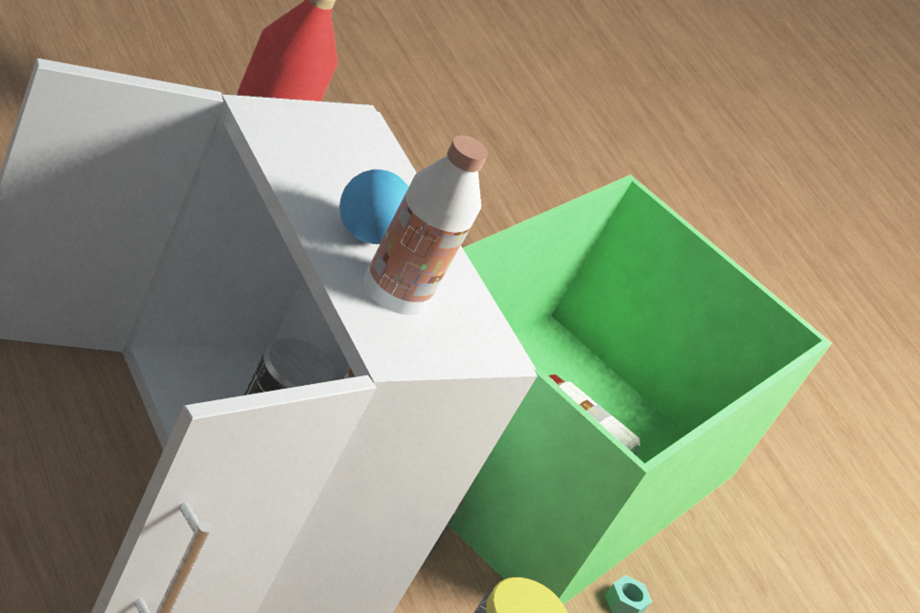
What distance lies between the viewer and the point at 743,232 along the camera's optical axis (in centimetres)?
244.5

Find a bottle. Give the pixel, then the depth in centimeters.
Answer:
(427, 230), 137.3 centimeters

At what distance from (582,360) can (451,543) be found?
39.4cm

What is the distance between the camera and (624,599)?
5.729 feet

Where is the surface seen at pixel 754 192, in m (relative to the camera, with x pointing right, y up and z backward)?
(0.436, 0.168, -2.546)

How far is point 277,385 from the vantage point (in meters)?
1.62

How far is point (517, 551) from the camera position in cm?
170.5

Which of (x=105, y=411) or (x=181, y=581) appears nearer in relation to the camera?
(x=181, y=581)

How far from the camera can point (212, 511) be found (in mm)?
1345

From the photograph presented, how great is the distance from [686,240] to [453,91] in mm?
574

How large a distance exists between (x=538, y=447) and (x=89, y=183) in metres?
0.49

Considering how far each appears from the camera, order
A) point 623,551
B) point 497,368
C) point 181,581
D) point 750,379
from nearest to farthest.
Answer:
point 181,581 < point 497,368 < point 623,551 < point 750,379

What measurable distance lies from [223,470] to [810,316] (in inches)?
48.62

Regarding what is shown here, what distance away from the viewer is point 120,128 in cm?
154.3

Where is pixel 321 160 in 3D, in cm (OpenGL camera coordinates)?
(-12.4, 13.1, -154.6)

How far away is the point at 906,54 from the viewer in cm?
318.9

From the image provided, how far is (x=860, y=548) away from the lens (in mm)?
2007

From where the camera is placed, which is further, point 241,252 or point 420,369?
point 241,252
